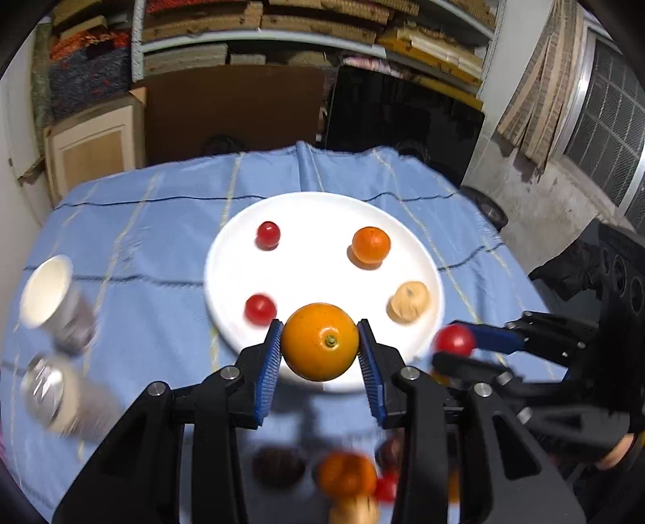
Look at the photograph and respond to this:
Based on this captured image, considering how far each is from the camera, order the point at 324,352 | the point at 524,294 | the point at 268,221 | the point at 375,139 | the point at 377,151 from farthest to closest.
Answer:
the point at 375,139, the point at 377,151, the point at 524,294, the point at 268,221, the point at 324,352

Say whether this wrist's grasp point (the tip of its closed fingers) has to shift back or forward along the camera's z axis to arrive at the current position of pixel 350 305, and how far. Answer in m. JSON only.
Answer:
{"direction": "forward", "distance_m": 0.132}

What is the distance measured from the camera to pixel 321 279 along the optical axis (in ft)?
0.913

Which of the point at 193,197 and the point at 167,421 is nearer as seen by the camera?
the point at 167,421

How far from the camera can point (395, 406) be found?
6.6 cm

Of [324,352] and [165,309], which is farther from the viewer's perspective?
[165,309]

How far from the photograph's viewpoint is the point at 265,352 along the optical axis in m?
0.092

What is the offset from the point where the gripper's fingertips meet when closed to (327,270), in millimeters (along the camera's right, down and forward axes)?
(10, -30, 157)

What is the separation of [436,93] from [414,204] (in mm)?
1031

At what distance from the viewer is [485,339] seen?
0.137m

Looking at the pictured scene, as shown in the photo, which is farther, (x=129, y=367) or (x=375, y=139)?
(x=375, y=139)

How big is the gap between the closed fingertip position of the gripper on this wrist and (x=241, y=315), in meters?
0.116

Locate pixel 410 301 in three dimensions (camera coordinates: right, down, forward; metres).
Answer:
(0.092, 0.035, 0.235)

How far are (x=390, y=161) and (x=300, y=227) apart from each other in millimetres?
300

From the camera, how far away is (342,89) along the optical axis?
895 millimetres

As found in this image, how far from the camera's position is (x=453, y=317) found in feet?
0.911

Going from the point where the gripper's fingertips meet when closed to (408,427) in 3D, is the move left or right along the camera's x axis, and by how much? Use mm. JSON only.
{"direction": "right", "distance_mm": 26}

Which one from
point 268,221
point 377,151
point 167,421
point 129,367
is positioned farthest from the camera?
point 377,151

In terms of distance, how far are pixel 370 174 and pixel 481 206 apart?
112.0 cm

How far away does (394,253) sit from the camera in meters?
0.313

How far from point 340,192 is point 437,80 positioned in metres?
1.305

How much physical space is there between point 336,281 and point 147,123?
3.742ft

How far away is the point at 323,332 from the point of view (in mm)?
100

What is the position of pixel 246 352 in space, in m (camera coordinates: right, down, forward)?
(-0.029, 0.035, 0.092)

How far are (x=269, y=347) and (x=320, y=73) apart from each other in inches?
47.26

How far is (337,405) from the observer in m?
0.195

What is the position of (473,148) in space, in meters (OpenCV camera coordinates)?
(1.017, -0.767, 1.260)
